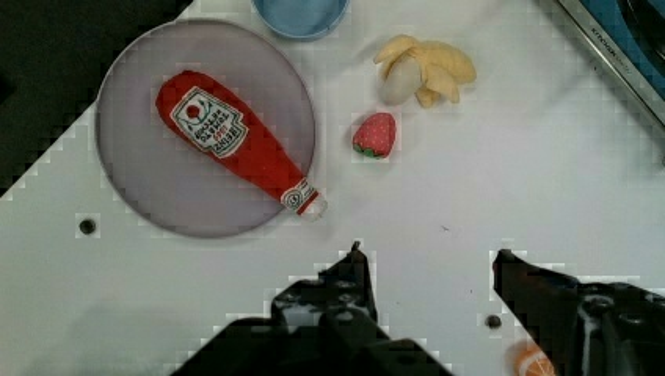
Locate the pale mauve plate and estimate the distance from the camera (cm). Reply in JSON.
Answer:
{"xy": [148, 180], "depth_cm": 54.9}

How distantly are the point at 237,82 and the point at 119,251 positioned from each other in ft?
0.788

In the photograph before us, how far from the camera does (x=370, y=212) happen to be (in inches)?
22.43

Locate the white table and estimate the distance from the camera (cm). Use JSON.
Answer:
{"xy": [438, 180], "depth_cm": 57.1}

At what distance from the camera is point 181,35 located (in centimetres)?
53.8

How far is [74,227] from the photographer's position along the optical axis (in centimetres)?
56.7

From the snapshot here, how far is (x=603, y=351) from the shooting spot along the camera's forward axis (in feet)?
0.380

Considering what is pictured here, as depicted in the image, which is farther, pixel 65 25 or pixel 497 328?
pixel 65 25

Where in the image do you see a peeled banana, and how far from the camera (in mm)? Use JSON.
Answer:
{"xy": [427, 71], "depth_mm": 548}

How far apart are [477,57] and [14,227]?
22.90 inches

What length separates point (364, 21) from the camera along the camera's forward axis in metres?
0.578

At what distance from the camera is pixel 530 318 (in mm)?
155

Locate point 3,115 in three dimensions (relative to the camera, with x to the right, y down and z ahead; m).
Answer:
(-0.842, -0.175, 1.208)

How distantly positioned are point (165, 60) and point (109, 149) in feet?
0.382

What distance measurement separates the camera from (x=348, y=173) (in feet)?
1.876

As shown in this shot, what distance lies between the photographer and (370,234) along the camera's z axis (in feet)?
1.865

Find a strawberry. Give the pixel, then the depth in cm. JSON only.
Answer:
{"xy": [375, 135], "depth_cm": 54.7}

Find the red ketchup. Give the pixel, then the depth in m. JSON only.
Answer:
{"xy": [228, 137], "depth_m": 0.521}

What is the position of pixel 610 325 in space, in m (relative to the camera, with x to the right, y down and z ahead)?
(0.063, 0.033, 0.113)

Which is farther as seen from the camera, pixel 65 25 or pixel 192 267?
pixel 65 25

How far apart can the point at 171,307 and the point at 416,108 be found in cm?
37.0

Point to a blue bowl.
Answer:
[303,13]

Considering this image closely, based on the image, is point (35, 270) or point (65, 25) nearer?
point (35, 270)
